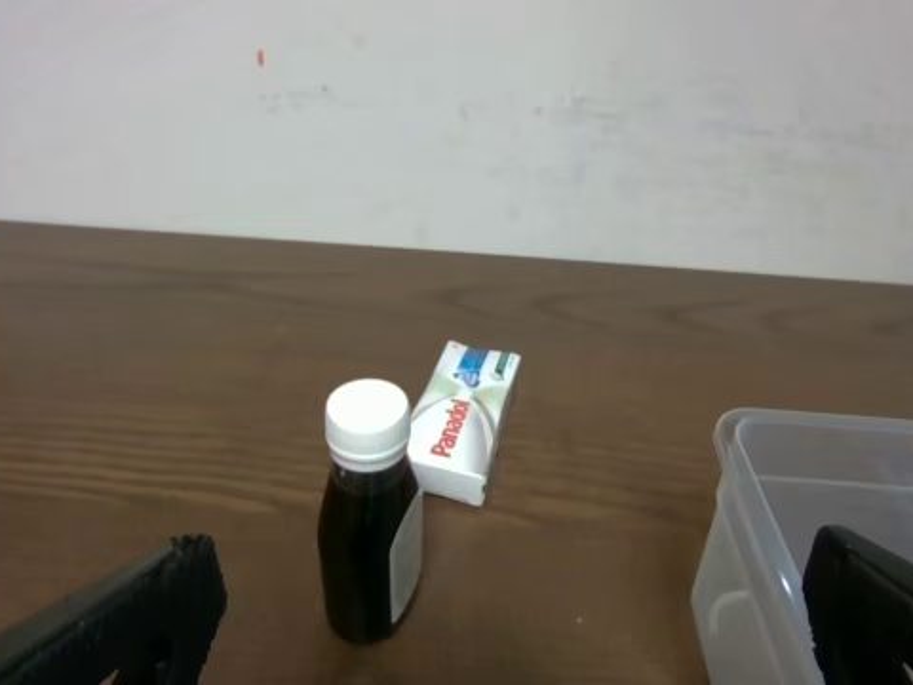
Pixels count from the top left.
If y counts upward from the bottom of the image, does min(y of the white cap at (366, 406), y of the bottle at (369, 522)) equal the y of the white cap at (366, 406)?
[A] no
[B] yes
Answer: A
If this image were a map with north pointing up, which of the bottle at (369, 522) or the white cap at (366, 406) would lie further north?
[A] the white cap
[B] the bottle
Answer: A
